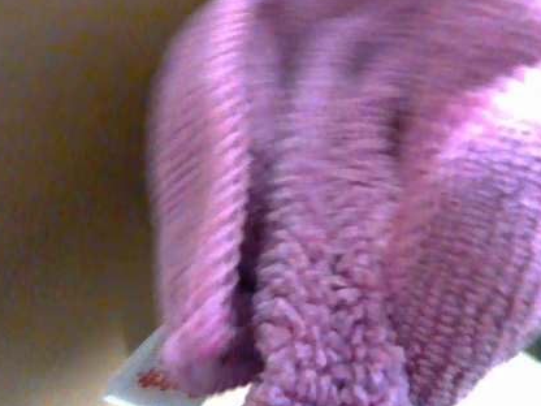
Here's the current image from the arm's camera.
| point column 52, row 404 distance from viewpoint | 10 cm |
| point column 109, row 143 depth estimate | 10 cm |
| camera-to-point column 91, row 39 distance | 9 cm |
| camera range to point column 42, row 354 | 9 cm |
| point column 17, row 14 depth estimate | 8 cm |
